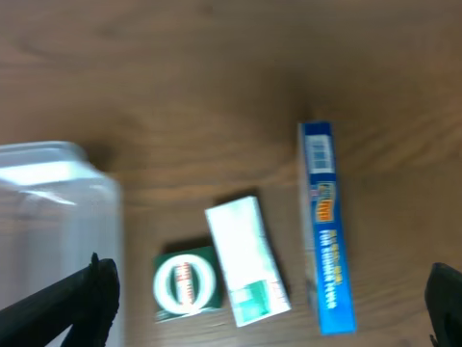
Operator: Give the horizontal offset in the image from the fingertips to the blue box near (330, 299). A rough figure will do. Don't use digits.
Robot: four centimetres right
Operator: From the tips of the fingers, how far is it to the container near (44, 201)? A rough figure will do. Don't use digits.
Robot: thirty-six centimetres
Operator: Report the blue box near (330, 299)'s offset above or below the gripper's aim line in the gripper's frame. A rough figure will do. Don't use digits.
Robot: eleven centimetres down
